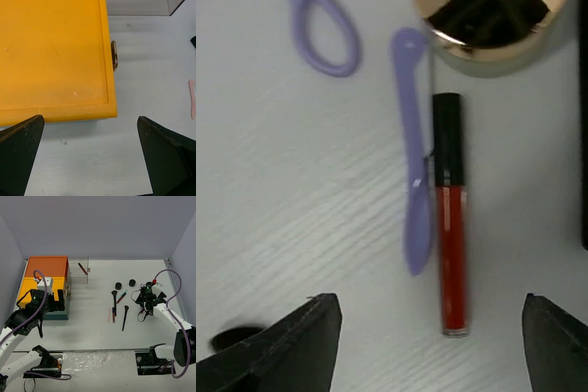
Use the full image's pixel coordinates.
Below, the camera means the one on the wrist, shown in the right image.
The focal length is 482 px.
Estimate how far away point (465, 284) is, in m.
0.210
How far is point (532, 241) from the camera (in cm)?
21.0
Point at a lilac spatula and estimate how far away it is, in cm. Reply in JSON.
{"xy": [413, 156], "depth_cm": 20.9}
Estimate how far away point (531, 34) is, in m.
0.161
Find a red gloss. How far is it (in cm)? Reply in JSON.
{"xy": [452, 229], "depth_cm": 20.4}
